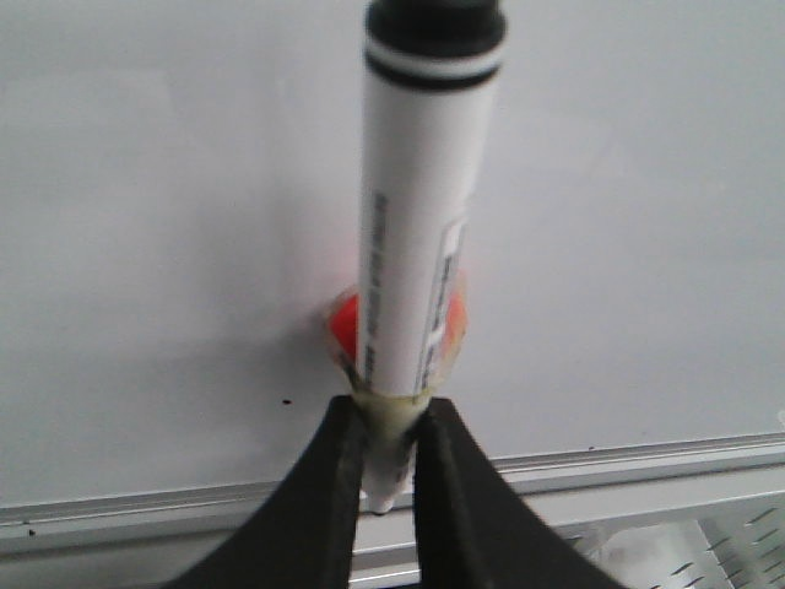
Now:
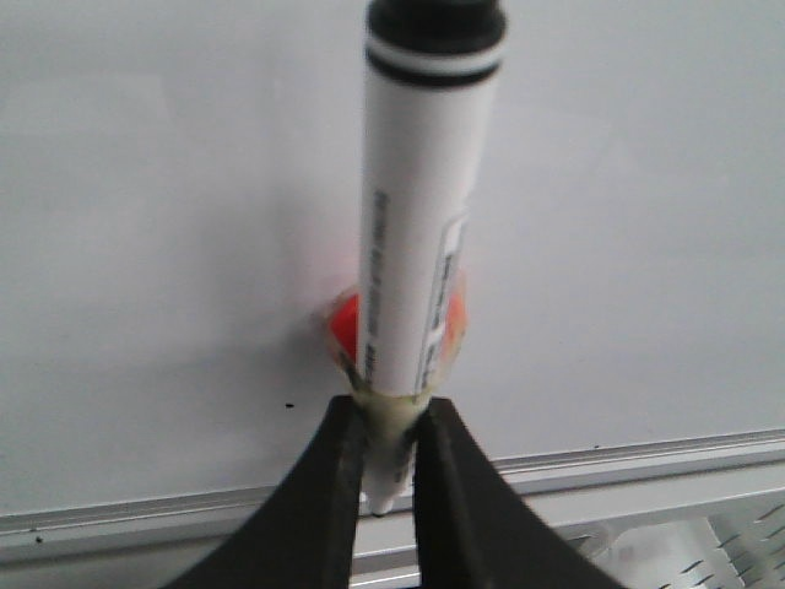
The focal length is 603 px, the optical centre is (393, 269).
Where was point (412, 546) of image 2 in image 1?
[412, 543]
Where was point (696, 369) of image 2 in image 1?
[691, 373]
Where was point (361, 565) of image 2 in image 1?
[360, 561]
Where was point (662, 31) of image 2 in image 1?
[668, 38]
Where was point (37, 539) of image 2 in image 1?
[30, 531]
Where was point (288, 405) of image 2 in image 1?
[286, 401]
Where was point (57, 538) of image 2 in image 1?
[54, 530]
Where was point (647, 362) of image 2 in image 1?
[643, 365]
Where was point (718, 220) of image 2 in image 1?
[717, 226]
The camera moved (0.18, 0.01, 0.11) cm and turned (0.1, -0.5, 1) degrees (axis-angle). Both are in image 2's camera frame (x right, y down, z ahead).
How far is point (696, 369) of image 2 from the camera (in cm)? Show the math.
In image 1: (691, 373)
Lens distortion: small
Corrected for the turn = (691, 373) rotated by (-0.1, 0.5, -1) degrees = (699, 369)
Disparity in x = 699 - 696 = 3 px, too small to triangulate
Depth by eye ≈ 19.2 cm
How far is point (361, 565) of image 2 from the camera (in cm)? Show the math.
In image 1: (360, 561)
Lens distortion: small
Corrected for the turn = (360, 561) rotated by (-0.1, 0.5, -1) degrees = (370, 563)
Disparity in x = 370 - 361 = 9 px, too small to triangulate
Depth by eye ≈ 23.8 cm
